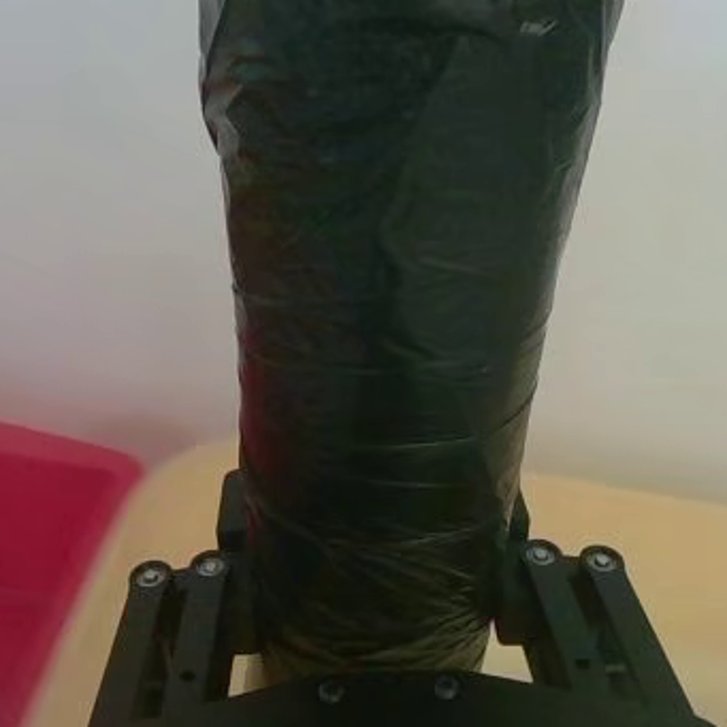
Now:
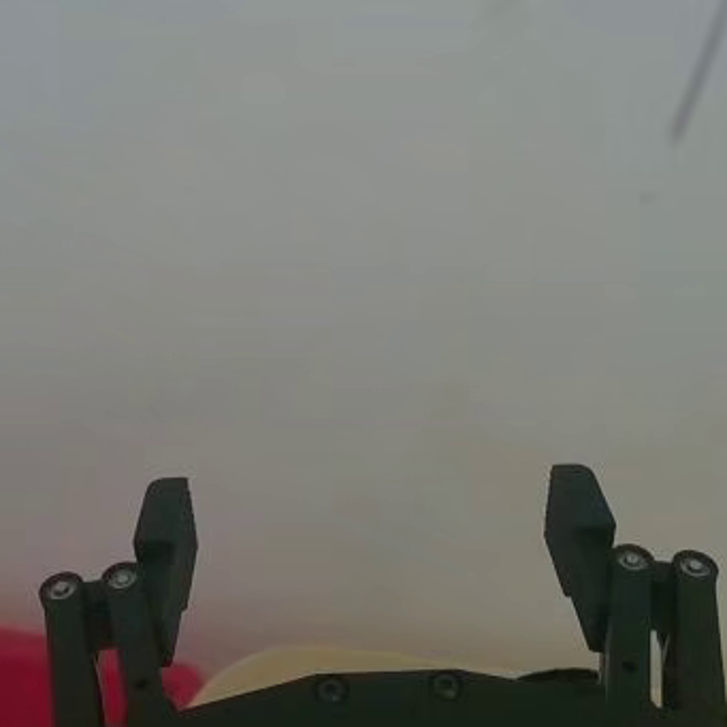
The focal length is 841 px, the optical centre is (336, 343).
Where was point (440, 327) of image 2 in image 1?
hidden
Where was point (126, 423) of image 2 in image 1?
[59, 142]
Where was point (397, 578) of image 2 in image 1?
hidden
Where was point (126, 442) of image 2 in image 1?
[58, 170]
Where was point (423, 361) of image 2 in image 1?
hidden
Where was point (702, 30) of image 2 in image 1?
out of view
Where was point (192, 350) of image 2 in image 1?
[155, 39]
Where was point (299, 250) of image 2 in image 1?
out of view
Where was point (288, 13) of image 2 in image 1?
out of view
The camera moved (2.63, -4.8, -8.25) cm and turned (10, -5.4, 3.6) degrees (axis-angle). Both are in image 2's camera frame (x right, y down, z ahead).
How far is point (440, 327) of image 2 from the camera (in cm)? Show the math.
Same point in image 1: hidden, so can't triangulate
Depth ≈ 34.1 cm
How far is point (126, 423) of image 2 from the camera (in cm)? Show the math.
Same point in image 1: (59, 142)
Lens distortion: small
Corrected for the turn = (59, 142) rotated by (-10, 5.4, -3.6) degrees = (143, 310)
Disparity in y = 310 - 423 = -113 px
Pixels from centre = 310 - 343 = -33 px
Depth = (focal length × move down - pixels from centre × move ahead) / disparity = (841 × (-4.8) - (-33) × (-8.25)) / (-113) = (-4036.8 - 272.25) / (-113) = -4309.05 / (-113) = 38.1 cm
